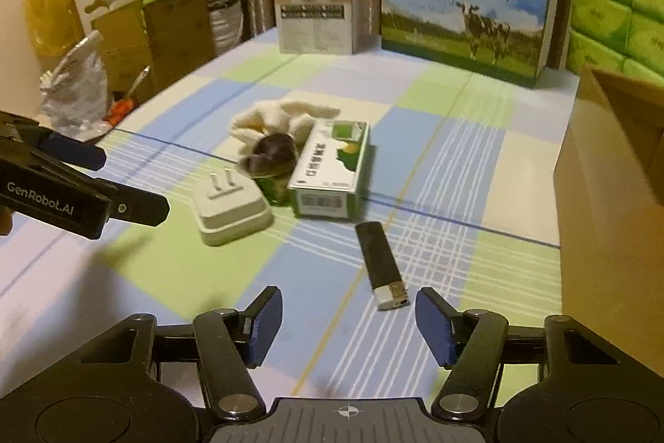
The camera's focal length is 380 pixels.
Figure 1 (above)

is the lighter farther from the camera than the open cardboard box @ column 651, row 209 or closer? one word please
farther
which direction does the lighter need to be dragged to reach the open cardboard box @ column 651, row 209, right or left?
right
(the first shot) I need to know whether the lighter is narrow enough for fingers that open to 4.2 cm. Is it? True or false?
true
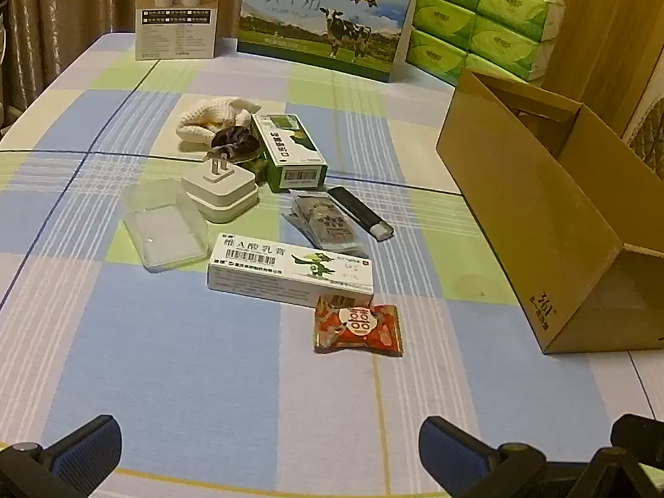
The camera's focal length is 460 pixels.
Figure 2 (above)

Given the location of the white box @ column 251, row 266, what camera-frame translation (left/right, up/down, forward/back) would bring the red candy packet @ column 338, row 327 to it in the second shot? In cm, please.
left by 6.3 cm, then up by 4.4 cm, then forward by 1.3 cm
